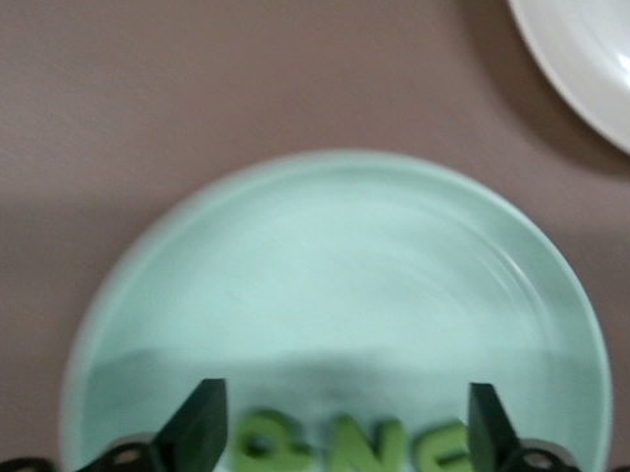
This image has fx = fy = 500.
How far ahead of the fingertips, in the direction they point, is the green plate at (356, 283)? 3.4cm.
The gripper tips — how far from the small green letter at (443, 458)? 6.0cm.
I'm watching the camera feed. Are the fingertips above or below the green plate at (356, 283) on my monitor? Below.
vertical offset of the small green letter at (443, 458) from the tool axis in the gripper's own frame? 3.5cm down.
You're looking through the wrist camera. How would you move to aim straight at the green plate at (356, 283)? 0.1cm to the right; 3.6cm up.
